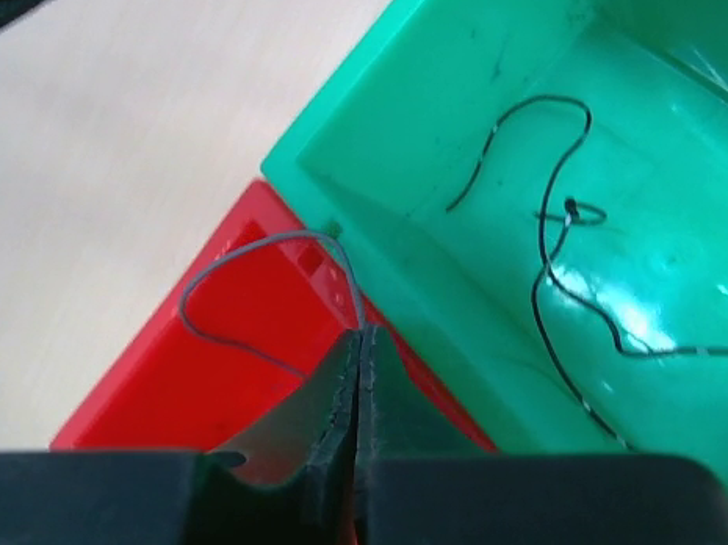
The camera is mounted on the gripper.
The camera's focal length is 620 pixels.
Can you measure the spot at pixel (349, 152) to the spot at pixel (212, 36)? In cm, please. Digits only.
17.6
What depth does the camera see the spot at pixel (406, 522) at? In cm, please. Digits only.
3.2
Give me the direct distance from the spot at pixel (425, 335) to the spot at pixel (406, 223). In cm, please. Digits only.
7.9
